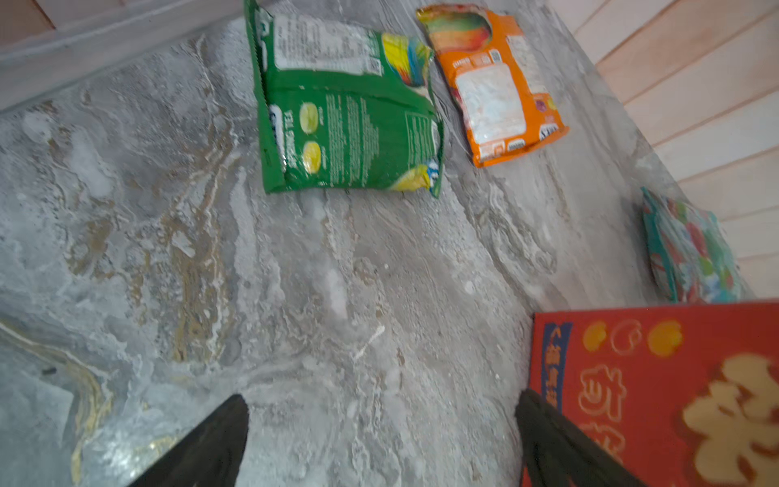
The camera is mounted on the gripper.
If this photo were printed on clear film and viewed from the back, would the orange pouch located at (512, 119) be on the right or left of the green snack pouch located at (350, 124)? left
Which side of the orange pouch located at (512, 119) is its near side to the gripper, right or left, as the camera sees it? left
